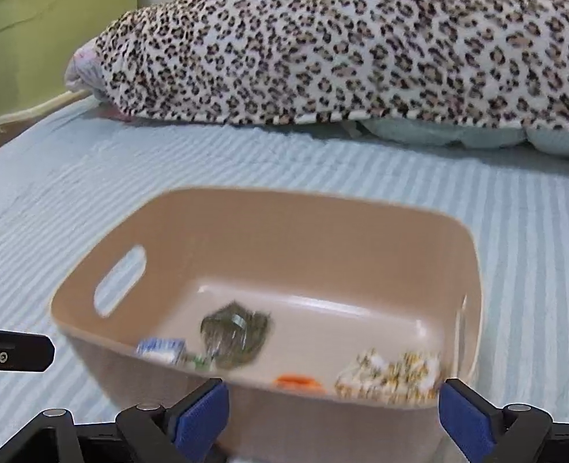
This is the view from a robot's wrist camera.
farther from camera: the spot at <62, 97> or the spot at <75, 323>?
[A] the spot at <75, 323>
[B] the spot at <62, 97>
B
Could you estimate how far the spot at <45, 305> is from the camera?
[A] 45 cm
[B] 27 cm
A
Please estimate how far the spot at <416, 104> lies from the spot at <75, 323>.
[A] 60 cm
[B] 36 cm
A
